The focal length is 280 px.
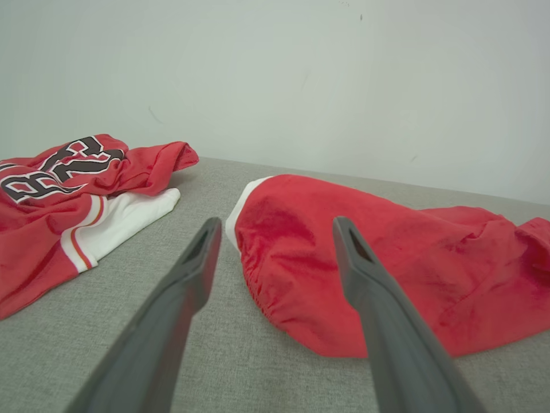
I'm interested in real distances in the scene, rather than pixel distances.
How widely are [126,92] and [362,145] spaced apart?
1.588ft

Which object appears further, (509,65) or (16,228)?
(509,65)

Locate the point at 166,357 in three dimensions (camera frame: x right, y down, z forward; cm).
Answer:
(-2.5, 3.4, 6.4)

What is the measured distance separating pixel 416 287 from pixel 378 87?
439 millimetres

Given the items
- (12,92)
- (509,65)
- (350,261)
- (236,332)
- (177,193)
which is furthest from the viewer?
(12,92)

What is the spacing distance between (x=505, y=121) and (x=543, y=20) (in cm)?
17.7

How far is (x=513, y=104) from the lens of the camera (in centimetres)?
51.7

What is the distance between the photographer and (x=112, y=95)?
0.549 m

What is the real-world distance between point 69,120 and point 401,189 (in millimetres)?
663

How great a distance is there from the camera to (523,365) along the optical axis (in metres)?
0.185

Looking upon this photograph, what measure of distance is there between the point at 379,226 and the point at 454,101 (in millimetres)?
476

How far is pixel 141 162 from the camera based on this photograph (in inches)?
11.60

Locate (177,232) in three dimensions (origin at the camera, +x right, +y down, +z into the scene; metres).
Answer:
(-0.090, 0.024, 0.260)

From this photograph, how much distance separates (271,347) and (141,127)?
0.544 meters

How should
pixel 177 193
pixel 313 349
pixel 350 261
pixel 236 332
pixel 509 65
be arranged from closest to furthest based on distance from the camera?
1. pixel 350 261
2. pixel 313 349
3. pixel 236 332
4. pixel 177 193
5. pixel 509 65

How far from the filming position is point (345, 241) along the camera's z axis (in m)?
0.091

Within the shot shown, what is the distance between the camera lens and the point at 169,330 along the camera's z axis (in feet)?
0.216

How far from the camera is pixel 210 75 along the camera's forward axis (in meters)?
0.524

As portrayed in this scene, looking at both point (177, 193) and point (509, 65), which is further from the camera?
point (509, 65)

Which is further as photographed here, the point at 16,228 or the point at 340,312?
the point at 16,228

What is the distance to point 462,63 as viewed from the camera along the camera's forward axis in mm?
491

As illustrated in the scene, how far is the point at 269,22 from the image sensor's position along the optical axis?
0.478m

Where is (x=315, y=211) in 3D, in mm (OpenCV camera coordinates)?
(26, 4, 185)
